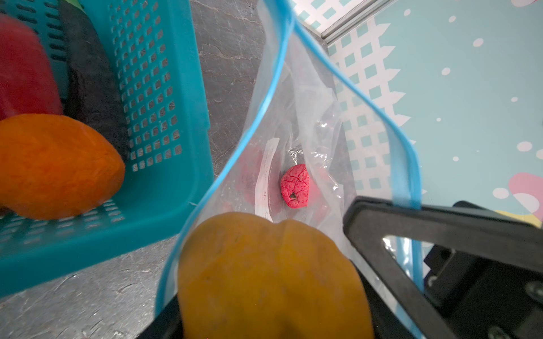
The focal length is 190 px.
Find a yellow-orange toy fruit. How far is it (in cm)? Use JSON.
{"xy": [268, 281], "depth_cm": 6.1}
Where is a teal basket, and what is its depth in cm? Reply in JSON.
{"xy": [146, 30], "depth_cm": 15.6}
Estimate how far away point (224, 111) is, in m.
0.280
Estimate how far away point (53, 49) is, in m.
0.164
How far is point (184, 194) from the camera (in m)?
0.129
